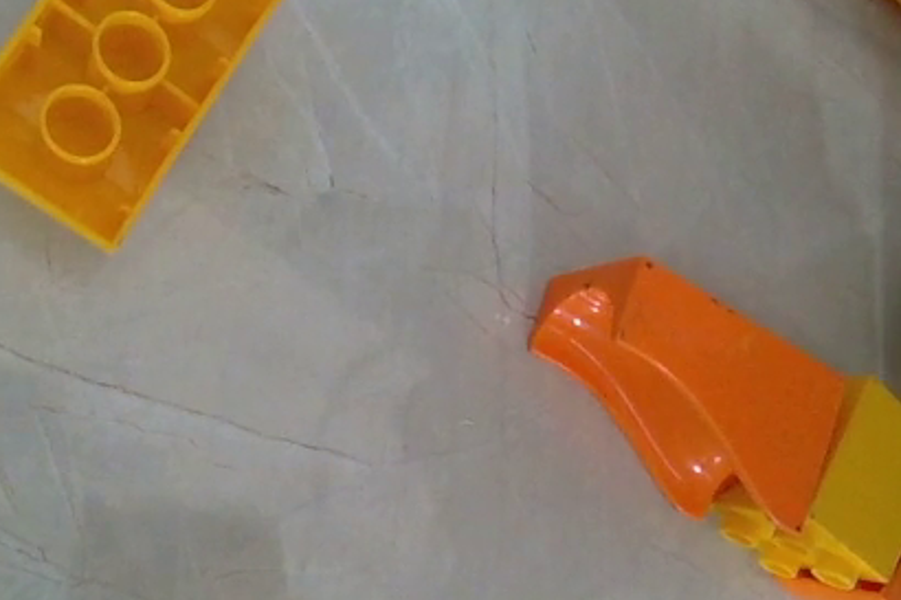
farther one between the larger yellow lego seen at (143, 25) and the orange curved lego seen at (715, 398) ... the orange curved lego
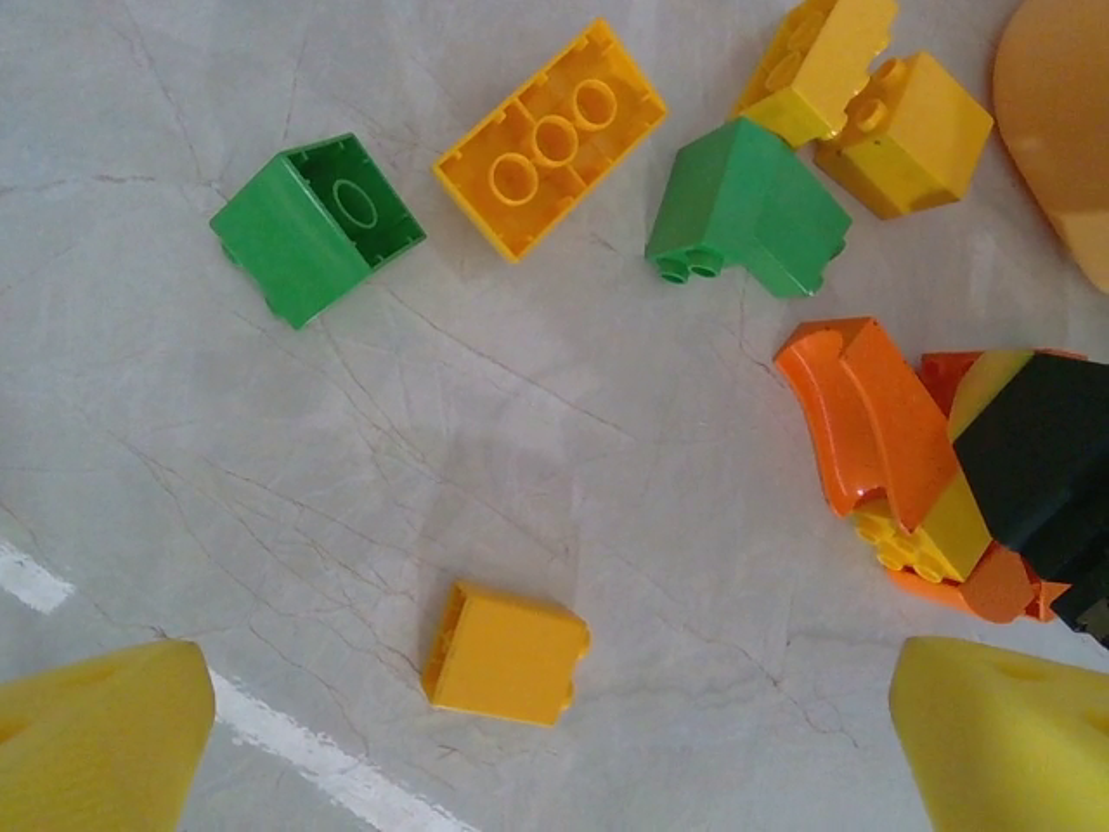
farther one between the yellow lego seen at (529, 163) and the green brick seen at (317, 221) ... the yellow lego
